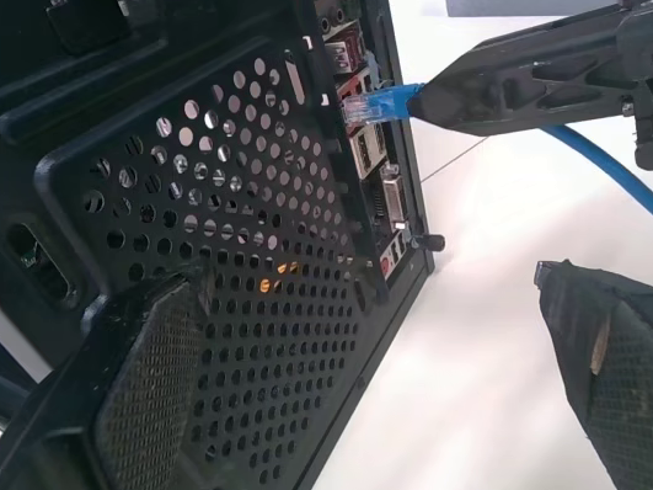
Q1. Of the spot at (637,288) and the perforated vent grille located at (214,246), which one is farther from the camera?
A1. Between the spot at (637,288) and the perforated vent grille located at (214,246), the one that lies farther from the camera is the perforated vent grille located at (214,246).

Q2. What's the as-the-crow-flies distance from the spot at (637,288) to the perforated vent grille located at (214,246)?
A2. From the spot at (637,288) to the perforated vent grille located at (214,246) it is 10.6 cm.

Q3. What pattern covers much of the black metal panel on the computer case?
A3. It has rows of small round holes.

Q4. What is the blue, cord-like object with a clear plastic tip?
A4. A network (Ethernet) cable

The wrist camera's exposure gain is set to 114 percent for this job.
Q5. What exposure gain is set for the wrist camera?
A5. 114 percent

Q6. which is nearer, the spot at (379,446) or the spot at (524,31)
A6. In the depth comparison of the spot at (379,446) and the spot at (524,31), the closer one is the spot at (524,31).

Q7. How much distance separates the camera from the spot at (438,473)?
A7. The spot at (438,473) has a depth from the camera of 19.3 cm.

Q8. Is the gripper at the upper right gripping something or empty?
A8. It is gripping the blue cable by its connector end.

